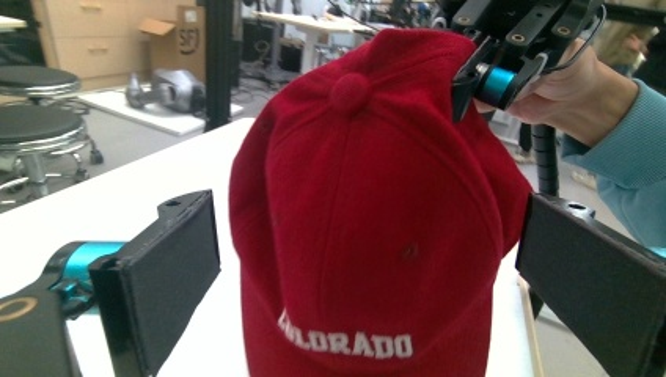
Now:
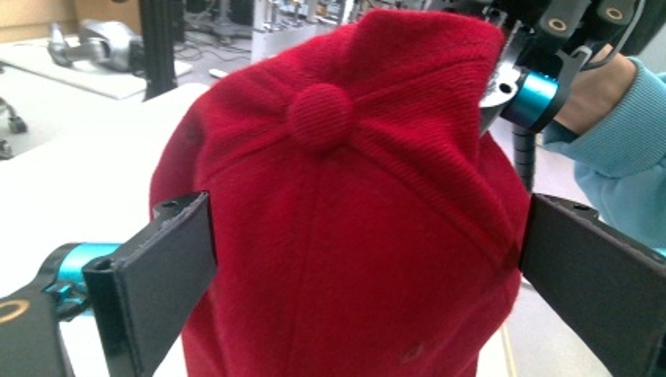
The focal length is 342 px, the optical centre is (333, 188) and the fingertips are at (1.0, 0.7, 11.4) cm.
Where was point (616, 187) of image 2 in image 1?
[635, 198]
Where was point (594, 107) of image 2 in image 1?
[600, 120]
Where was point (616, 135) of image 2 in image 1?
[626, 147]
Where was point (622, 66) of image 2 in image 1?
[623, 85]
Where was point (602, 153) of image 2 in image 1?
[615, 164]
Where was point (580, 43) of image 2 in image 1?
[540, 51]
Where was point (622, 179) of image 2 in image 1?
[640, 190]
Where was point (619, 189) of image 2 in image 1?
[638, 199]
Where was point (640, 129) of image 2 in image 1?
[646, 141]
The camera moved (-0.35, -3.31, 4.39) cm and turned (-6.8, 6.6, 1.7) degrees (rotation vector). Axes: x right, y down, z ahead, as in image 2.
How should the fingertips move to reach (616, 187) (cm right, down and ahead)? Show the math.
Same point in image 1: (635, 198)
Lens distortion: small
Corrected for the turn = (635, 198) rotated by (6.8, -6.6, -1.7) degrees = (572, 150)
Shift in x = 572 − 616 = -44 px
Pixels from centre = 572 − 333 = 239 px
Depth = (focal length × move right − pixels from centre × move ahead) / shift = (342 × (-0.35) − 239 × 4.39) / (-44) = (-119.7 − 1049.21) / (-44) = -1168.91 / (-44) = 26.6 cm
Right of the camera ≈ 22.3 cm
Down from the camera ≈ -0.1 cm
Offset = (right, down, depth) − fingertips = (22.3, -0.1, 26.6) − (1.0, 0.7, 11.4) = (21.3, -0.8, 15.2) cm
Between the fingers? no
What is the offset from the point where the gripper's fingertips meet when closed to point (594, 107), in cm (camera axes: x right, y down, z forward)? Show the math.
Same point in image 1: (600, 120)
Lens distortion: small
Corrected for the turn = (600, 120) rotated by (6.8, -6.6, -1.7) degrees = (546, 77)
Shift in x = 546 − 594 = -48 px
Pixels from centre = 546 − 333 = 213 px
Depth = (focal length × move right − pixels from centre × move ahead) / shift = (342 × (-0.35) − 213 × 4.39) / (-48) = (-119.7 − 935.07) / (-48) = -1054.77 / (-48) = 22.0 cm
Right of the camera ≈ 17.0 cm
Down from the camera ≈ -5.3 cm
Offset = (right, down, depth) − fingertips = (17.0, -5.3, 22.0) − (1.0, 0.7, 11.4) = (16.0, -6.0, 10.6) cm
Between the fingers? no
